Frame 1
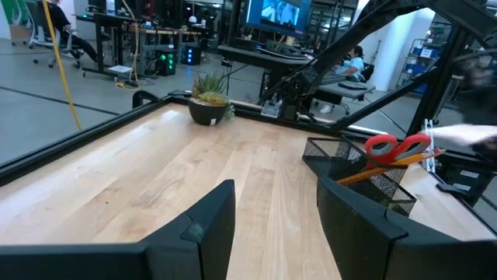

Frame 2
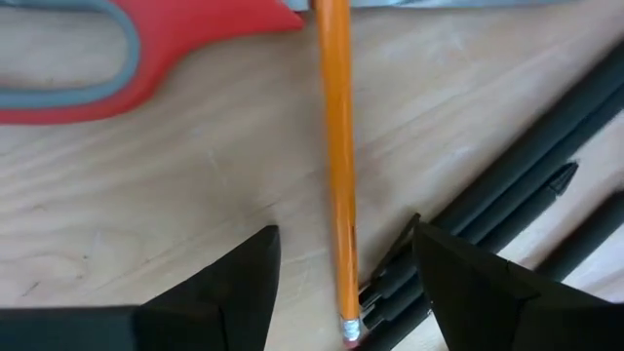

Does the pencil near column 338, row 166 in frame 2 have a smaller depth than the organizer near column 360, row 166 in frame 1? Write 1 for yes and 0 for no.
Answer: 1
